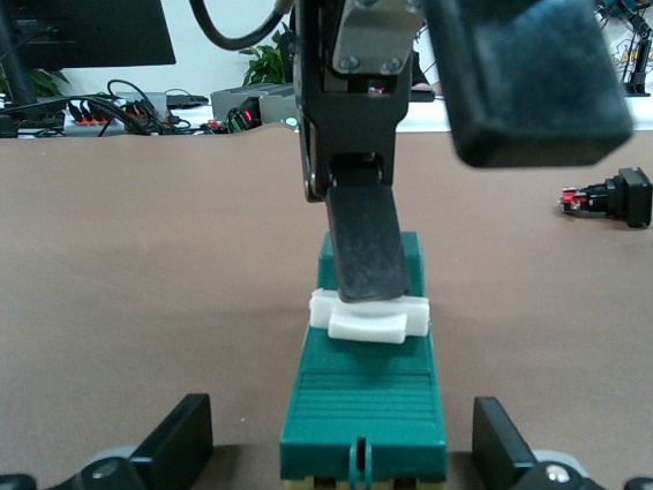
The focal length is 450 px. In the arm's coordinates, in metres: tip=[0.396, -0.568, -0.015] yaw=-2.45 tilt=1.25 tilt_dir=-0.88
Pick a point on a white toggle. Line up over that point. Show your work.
White toggle: pixel (370, 316)
Going straight down, the gripper lands at: (344, 421)
Offset right in the picture ≈ 0.010 m
Offset up in the picture ≈ 0.000 m
Picture right, in the arm's axes = (cos(yaw), sin(yaw)) = (cos(-2.45), sin(-2.45)) = (-0.770, -0.638)
Picture up, in the arm's axes = (-sin(yaw), cos(yaw)) = (0.638, -0.770)
Move = offset right * picture right + offset up * picture up = 0.010 * (-0.770, -0.638) + 0.000 * (0.638, -0.770) = (-0.008, -0.006) m
Goal = tip + move = (0.396, -0.568) + (-0.008, -0.006) = (0.388, -0.574) m
Distance to move = sqrt((-0.008)^2 + (-0.006)^2) = 0.010 m
Lined up before moving (within 0.02 m)? 0.010 < 0.02, so yes
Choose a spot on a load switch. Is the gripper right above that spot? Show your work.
Load switch: pixel (363, 404)
Going straight down, the gripper lands at: (344, 421)
Offset right in the picture ≈ 0.008 m
Offset up in the picture ≈ -0.028 m (measured in the arm's xy plane; from this camera angle, the point appears above the landing spot)
Picture right, in the arm's axes = (cos(yaw), sin(yaw)) = (cos(-2.45), sin(-2.45)) = (-0.770, -0.638)
Picture up, in the arm's axes = (-sin(yaw), cos(yaw)) = (0.638, -0.770)
Move = offset right * picture right + offset up * picture up = 0.008 * (-0.770, -0.638) + (-0.028) * (0.638, -0.770) = (-0.024, 0.016) m
Goal = tip + move = (0.396, -0.568) + (-0.024, 0.016) = (0.372, -0.552) m
Distance to move = sqrt((-0.024)^2 + 0.016^2) = 0.029 m
Lined up (within 0.02 m)? 0.029 >= 0.02, so no
